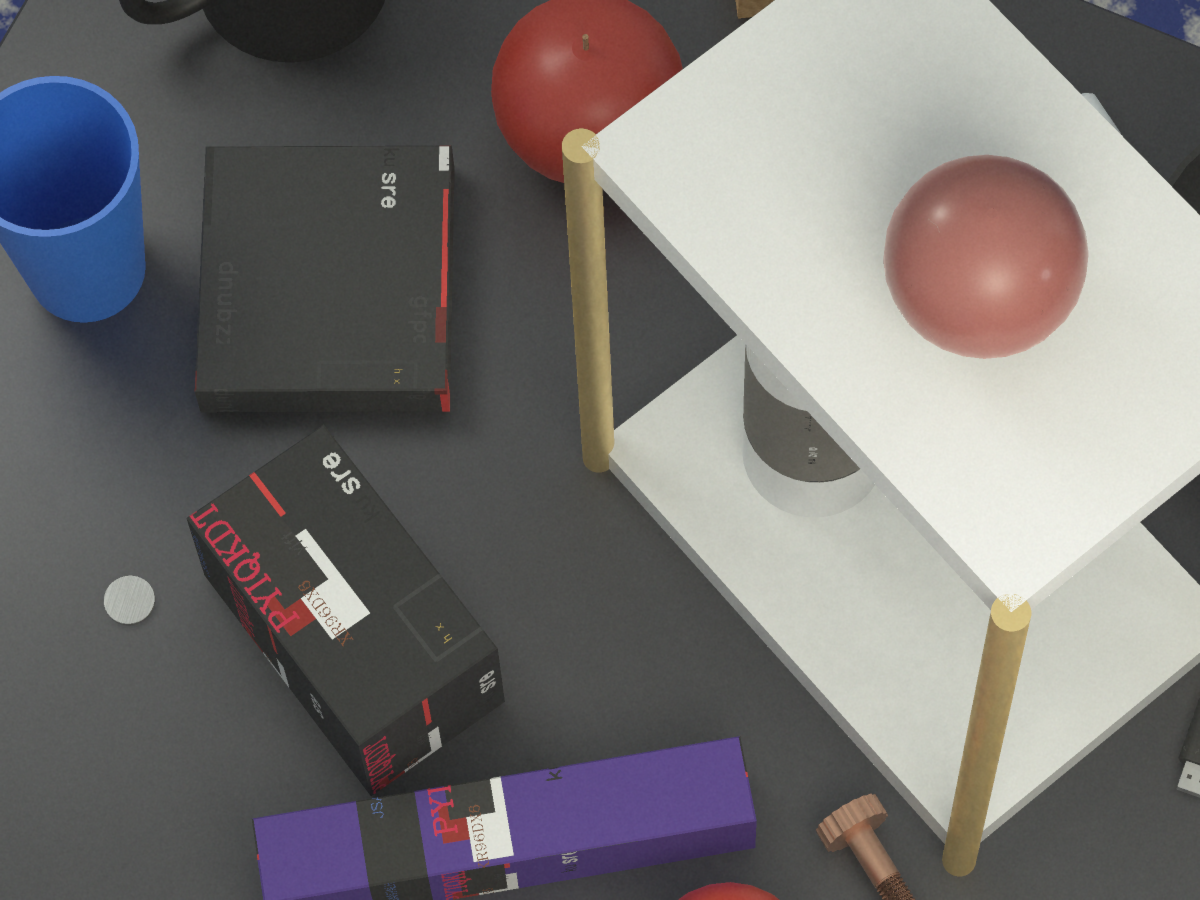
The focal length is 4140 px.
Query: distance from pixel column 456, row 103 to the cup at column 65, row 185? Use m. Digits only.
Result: 0.18
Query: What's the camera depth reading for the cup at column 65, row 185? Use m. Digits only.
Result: 1.78
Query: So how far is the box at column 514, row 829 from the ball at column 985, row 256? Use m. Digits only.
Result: 0.38
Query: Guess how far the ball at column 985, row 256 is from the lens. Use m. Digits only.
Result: 1.39
